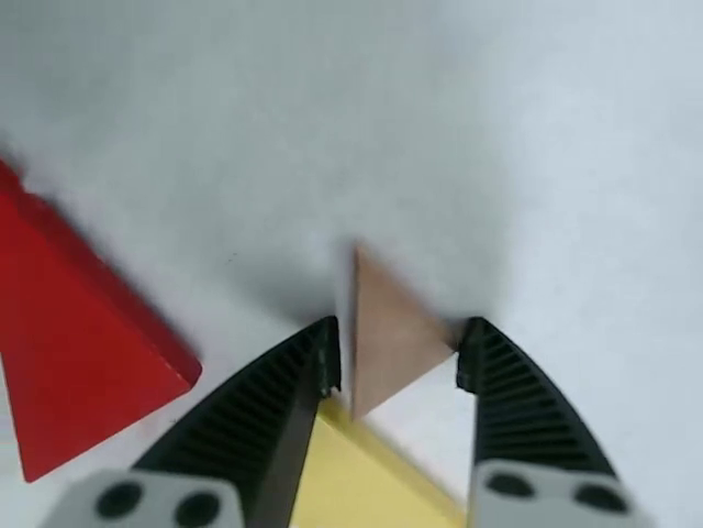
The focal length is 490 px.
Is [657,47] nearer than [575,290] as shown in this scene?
Yes

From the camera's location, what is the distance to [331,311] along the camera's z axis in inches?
4.78

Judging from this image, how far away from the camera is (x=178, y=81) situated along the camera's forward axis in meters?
0.095

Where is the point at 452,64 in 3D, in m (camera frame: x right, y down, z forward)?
(0.017, -0.037, 0.093)

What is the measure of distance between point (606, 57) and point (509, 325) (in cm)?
6.2

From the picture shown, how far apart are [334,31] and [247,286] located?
0.059m

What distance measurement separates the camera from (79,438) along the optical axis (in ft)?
0.431

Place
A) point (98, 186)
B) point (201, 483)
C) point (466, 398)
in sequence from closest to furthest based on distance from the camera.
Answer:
1. point (201, 483)
2. point (98, 186)
3. point (466, 398)

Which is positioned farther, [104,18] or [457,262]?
[457,262]

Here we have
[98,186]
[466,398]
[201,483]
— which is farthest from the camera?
[466,398]

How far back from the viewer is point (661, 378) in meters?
0.127

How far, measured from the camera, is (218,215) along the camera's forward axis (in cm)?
10.8

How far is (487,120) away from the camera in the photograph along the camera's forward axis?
9.8 centimetres

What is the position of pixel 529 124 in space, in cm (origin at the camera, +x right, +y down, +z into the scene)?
(3.3, -2.8, 9.9)

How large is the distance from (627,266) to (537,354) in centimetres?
3.1

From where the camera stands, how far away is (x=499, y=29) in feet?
0.297

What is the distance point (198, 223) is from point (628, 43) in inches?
3.64

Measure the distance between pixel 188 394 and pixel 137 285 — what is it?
0.113 ft

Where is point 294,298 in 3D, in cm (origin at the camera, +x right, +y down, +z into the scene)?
(-1.6, 0.8, 11.9)

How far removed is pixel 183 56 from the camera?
0.092 m

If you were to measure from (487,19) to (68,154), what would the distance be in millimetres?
86

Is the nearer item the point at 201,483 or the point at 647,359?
the point at 201,483

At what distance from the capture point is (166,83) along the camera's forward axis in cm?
9.5
